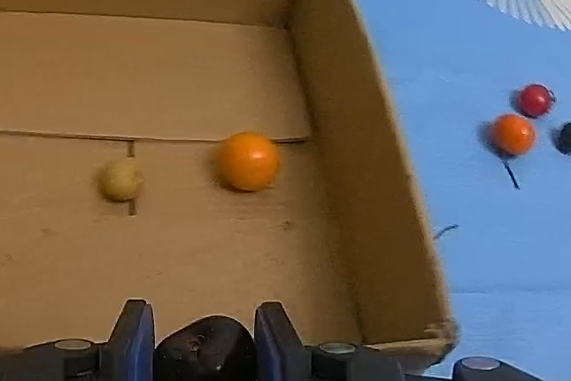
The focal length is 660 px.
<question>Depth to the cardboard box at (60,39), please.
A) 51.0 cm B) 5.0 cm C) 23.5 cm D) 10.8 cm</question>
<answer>A</answer>
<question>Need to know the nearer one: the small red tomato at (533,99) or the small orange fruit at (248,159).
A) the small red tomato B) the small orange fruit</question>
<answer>B</answer>
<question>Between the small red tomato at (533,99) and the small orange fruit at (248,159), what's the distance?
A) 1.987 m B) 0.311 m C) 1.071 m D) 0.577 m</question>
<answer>B</answer>
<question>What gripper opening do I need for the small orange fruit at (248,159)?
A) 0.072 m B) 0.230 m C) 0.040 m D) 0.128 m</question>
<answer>C</answer>
